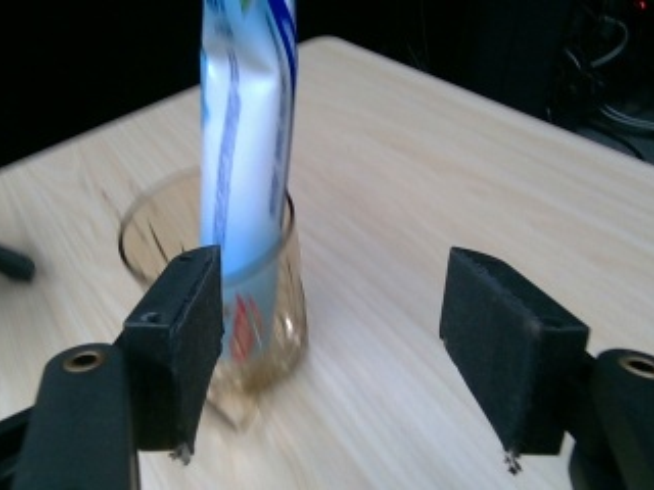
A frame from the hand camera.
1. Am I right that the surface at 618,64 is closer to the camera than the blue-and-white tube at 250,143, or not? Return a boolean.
False
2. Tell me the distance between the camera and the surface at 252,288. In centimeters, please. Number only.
17.8
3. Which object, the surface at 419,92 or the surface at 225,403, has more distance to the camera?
surface at 419,92
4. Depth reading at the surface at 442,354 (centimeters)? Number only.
25.0
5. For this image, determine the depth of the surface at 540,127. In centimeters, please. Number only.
38.3
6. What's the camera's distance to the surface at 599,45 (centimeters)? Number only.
131.6
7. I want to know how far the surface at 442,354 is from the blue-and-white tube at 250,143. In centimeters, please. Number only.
16.0
